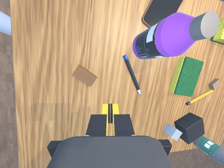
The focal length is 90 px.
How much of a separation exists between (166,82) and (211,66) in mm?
185

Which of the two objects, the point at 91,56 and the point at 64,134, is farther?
the point at 64,134

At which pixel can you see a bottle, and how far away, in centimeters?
[174, 35], 13.3 centimeters

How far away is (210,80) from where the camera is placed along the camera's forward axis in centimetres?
33.0

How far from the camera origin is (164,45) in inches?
5.78

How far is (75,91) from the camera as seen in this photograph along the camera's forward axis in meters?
0.223

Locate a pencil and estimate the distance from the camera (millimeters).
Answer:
(199,97), 322 millimeters

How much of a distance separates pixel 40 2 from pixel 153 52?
0.235 metres

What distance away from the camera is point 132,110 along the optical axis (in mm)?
274

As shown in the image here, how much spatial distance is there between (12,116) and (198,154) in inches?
114.09

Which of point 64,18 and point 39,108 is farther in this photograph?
point 39,108

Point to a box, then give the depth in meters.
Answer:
(190,127), 0.290 meters

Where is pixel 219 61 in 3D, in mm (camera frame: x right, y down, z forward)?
(377, -80, 322)

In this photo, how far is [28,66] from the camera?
0.189 meters

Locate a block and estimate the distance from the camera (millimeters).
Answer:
(84, 75), 202 millimeters

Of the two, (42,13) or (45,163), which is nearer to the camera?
(42,13)

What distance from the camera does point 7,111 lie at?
84.8 centimetres

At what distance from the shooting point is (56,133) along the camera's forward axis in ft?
0.760

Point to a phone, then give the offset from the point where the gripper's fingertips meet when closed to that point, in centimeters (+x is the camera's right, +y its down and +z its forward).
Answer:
(159, 11), offset (11.9, -21.1, 10.1)

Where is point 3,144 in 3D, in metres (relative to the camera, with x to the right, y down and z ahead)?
(-1.052, 0.581, 0.894)

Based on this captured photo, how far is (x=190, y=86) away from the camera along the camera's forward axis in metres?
0.279

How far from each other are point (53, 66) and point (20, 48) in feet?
0.209

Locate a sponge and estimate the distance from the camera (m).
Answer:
(186, 76), 0.266 m
